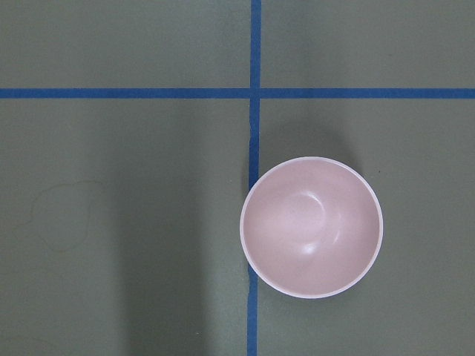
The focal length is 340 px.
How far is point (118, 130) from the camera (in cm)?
35.0
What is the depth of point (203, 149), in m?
0.350
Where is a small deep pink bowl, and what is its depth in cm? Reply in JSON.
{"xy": [312, 225], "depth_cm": 34.6}
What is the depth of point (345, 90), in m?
0.345
